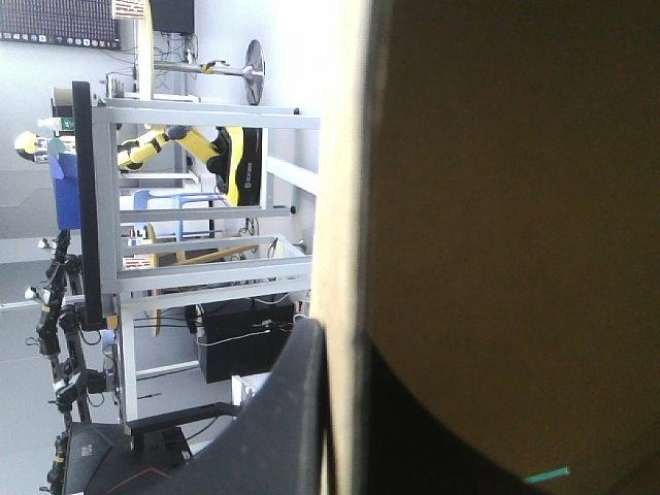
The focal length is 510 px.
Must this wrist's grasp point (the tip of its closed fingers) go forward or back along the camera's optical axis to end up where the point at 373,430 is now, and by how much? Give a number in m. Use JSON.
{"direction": "back", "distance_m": 0.047}

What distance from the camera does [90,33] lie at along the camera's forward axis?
190.05 inches

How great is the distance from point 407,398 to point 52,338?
2644 millimetres

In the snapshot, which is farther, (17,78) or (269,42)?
(17,78)

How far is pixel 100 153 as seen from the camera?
1.85 m

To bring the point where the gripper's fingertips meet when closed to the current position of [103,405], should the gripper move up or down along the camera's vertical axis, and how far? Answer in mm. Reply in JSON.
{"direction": "down", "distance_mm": 1019}

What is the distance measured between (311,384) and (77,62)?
5.52m

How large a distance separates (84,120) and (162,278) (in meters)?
0.77

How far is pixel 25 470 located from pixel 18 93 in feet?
10.89

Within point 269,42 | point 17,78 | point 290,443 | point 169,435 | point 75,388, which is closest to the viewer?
point 290,443

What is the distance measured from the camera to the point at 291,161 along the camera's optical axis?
319.1 cm

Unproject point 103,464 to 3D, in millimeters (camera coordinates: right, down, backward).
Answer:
(-806, 881, -1870)

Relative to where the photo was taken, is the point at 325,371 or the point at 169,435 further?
the point at 169,435

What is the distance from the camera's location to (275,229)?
3.80 meters

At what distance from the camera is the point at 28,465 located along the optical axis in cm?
302.7

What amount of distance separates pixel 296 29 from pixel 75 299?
181.3 centimetres

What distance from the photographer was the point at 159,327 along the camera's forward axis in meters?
3.75

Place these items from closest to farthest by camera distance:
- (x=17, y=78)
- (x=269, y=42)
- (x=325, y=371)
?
(x=325, y=371) → (x=269, y=42) → (x=17, y=78)

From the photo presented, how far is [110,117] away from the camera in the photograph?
1.84 meters

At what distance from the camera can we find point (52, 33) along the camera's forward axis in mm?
4728

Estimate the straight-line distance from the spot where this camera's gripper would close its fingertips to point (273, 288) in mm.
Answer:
2727

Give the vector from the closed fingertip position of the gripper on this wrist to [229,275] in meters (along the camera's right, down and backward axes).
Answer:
(-0.454, 0.221, -2.275)

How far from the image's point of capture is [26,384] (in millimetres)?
3621

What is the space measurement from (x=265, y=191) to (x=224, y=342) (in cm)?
106.6

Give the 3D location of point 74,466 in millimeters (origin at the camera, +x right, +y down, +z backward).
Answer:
(-910, 888, -1869)

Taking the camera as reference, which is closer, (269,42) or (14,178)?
(269,42)

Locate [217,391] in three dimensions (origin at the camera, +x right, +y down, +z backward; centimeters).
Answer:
(-68.8, 107.4, -324.7)
